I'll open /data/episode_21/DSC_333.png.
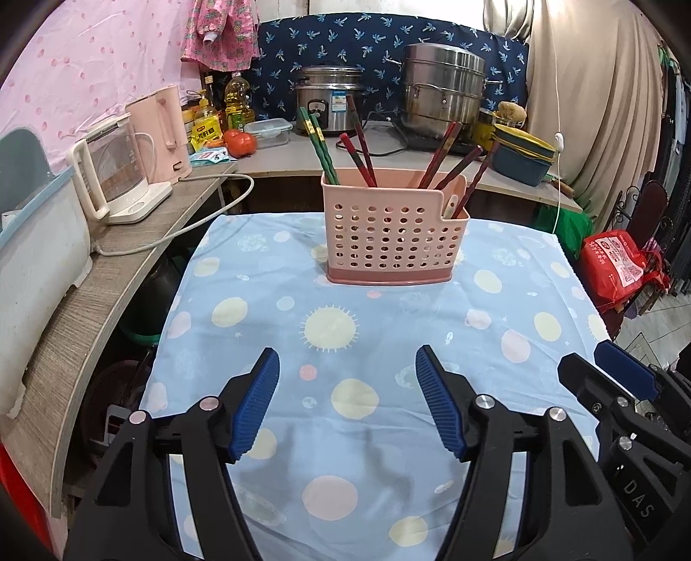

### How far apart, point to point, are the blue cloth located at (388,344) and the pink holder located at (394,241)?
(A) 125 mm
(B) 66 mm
(A) 125 mm

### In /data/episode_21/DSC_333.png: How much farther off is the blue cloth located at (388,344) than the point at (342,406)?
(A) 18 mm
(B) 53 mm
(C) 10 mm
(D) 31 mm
(B) 53 mm

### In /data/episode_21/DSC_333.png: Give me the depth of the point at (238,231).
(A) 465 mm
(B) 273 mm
(A) 465 mm

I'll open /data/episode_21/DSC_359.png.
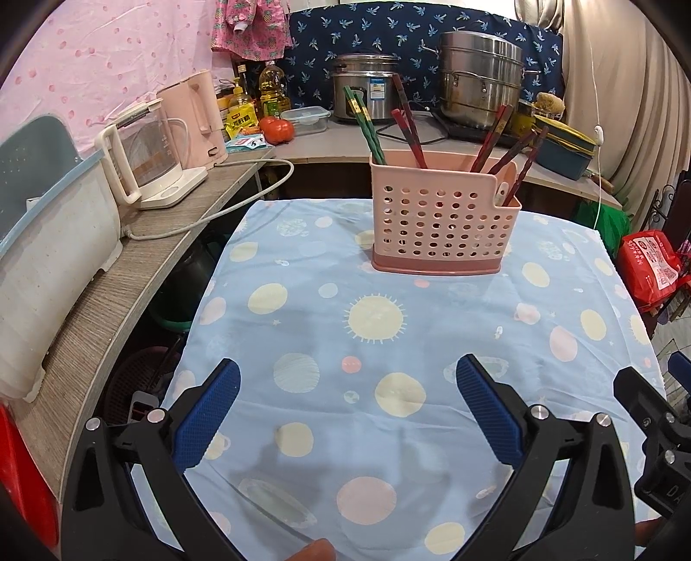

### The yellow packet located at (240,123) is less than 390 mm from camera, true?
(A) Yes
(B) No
(B) No

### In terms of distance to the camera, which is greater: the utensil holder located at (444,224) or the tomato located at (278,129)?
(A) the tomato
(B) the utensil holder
(A) the tomato

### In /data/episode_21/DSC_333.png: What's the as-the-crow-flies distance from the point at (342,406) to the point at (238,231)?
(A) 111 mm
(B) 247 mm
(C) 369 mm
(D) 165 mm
(C) 369 mm

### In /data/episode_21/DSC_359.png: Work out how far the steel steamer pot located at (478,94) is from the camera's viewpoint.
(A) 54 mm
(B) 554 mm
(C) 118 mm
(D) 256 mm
(B) 554 mm

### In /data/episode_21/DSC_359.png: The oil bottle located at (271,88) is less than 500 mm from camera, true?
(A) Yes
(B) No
(B) No

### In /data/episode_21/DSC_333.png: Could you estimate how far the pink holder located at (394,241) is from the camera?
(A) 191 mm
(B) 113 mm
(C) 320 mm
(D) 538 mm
(C) 320 mm

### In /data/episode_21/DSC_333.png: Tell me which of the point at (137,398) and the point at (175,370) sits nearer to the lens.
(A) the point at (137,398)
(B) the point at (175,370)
(B) the point at (175,370)

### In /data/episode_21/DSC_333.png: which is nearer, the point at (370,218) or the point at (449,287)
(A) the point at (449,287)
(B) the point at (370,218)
(B) the point at (370,218)

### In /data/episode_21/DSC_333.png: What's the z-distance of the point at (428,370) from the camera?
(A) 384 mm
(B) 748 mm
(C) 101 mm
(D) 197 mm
(C) 101 mm

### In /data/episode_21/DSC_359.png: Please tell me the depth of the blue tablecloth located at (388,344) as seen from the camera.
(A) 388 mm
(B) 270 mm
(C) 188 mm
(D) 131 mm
(B) 270 mm

